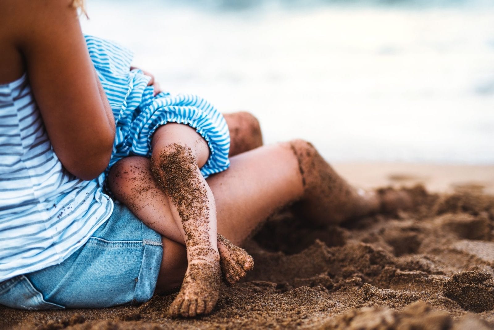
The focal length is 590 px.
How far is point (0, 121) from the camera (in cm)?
78.4
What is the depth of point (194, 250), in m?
0.871
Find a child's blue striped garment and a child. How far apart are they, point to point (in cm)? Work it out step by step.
Child's blue striped garment: pixel (152, 109), depth ≈ 100.4 cm
Child: pixel (170, 172), depth ≈ 91.8 cm
Offset in the image plane ≈ 11.5 cm
Depth offset = 100.4 - 91.8 = 8.6 cm
Straight-line distance = √(offset in the image plane² + depth offset²) = √(11.5² + 8.6²) = 14.4 cm
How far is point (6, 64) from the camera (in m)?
0.745
